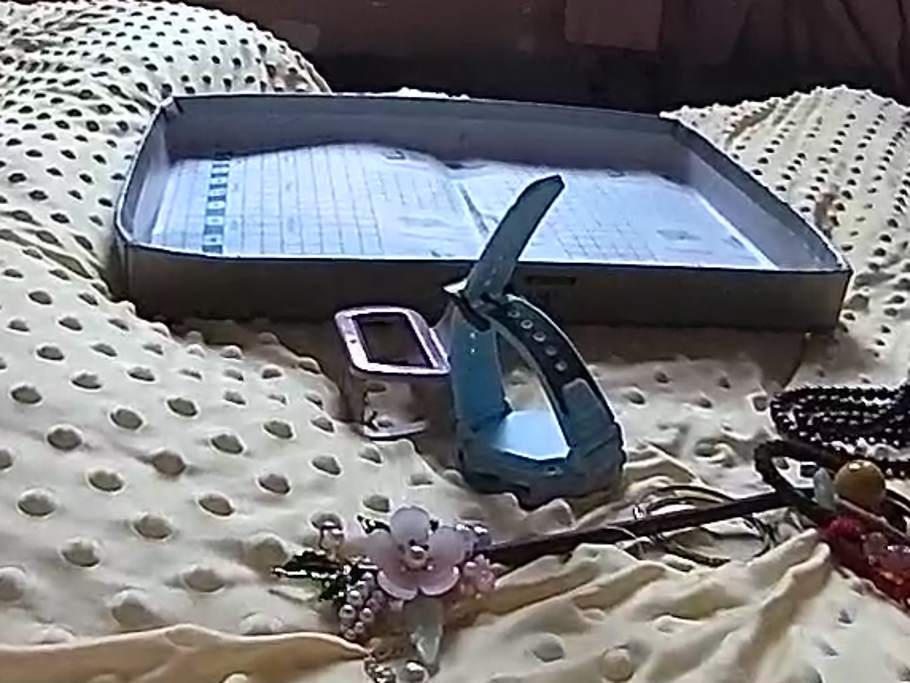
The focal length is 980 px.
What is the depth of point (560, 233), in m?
0.507
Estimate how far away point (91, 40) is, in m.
0.677
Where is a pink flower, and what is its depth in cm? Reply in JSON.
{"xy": [417, 556], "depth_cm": 24.5}
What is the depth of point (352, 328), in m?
0.360
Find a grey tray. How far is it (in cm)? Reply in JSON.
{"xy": [258, 204], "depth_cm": 51.0}
